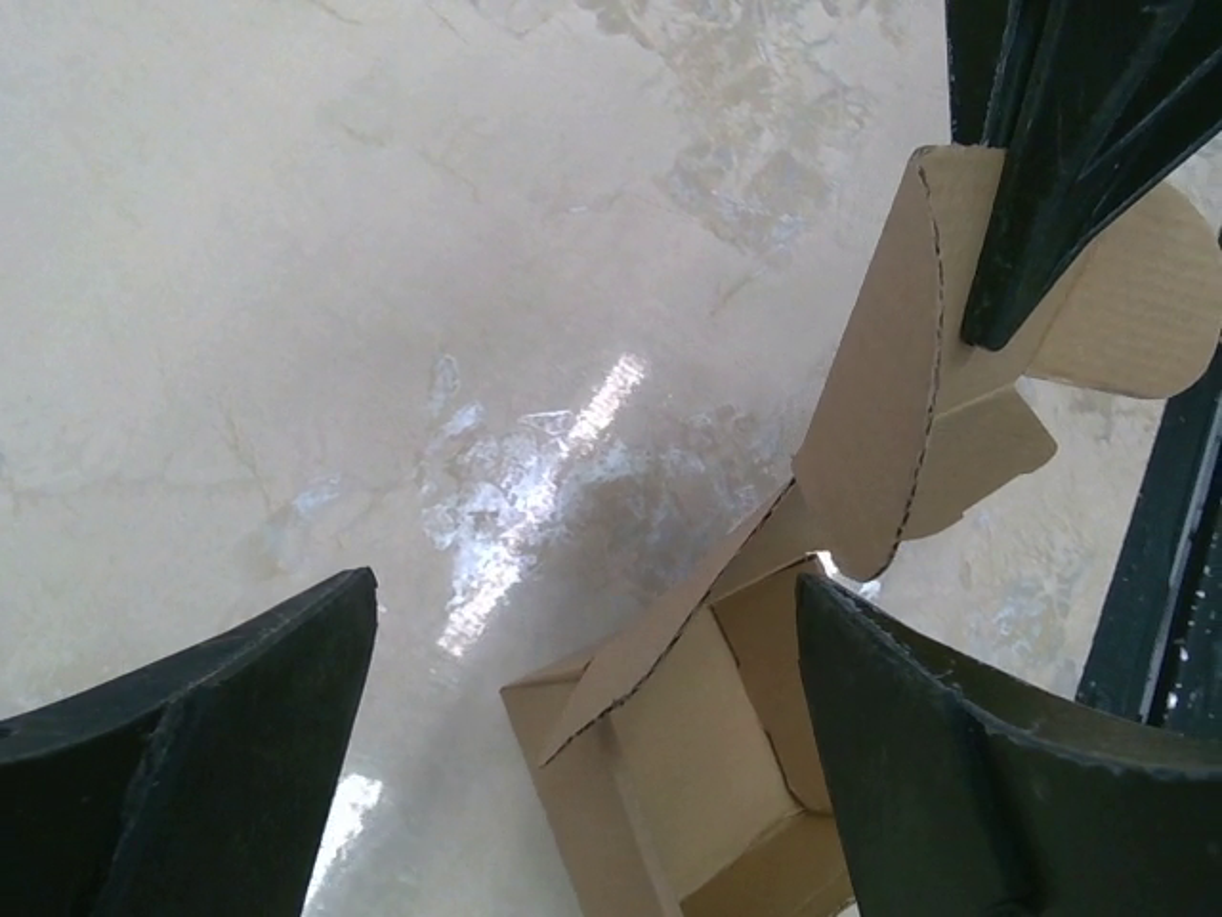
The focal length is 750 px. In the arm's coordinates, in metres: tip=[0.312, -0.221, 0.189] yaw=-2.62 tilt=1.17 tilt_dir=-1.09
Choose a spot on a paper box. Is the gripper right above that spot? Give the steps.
Paper box: pixel (669, 740)
Spot straight below the gripper: (558, 656)
Gap right in the image: about 0.047 m
Gap up in the image: about -0.034 m
Image right, in the arm's axes = (cos(yaw), sin(yaw)) = (cos(-2.62), sin(-2.62)) = (-0.867, -0.498)
Image up, in the arm's axes = (-sin(yaw), cos(yaw)) = (0.498, -0.867)
Move = gap right * image right + gap up * image up = 0.047 * (-0.867, -0.498) + (-0.034) * (0.498, -0.867) = (-0.058, 0.006) m
New position = tip + move = (0.312, -0.221) + (-0.058, 0.006) = (0.254, -0.215) m
Length of the move = sqrt((-0.058)^2 + 0.006^2) = 0.058 m
Lined up (within 0.02 m)? 0.058 >= 0.02, so no
